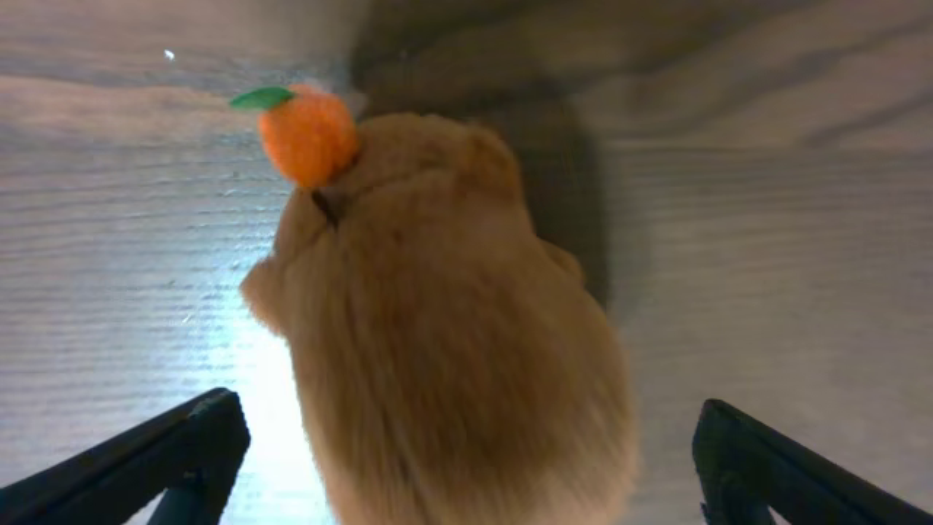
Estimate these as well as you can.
Is the orange pompom most distant from the right or left edge of the photo?

right

Taking min over x of the image's centre point and the orange pompom, which would be picked, the object or the centre?

the object

